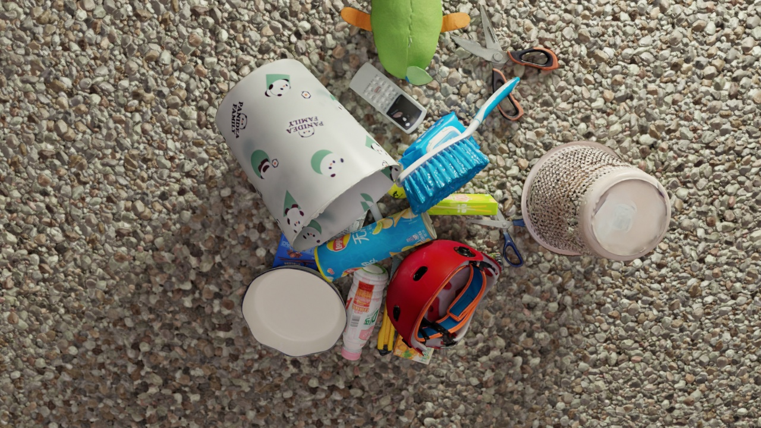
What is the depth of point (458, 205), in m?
1.006
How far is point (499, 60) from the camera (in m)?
0.993
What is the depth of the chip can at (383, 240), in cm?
97.0
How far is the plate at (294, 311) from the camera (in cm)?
106.8
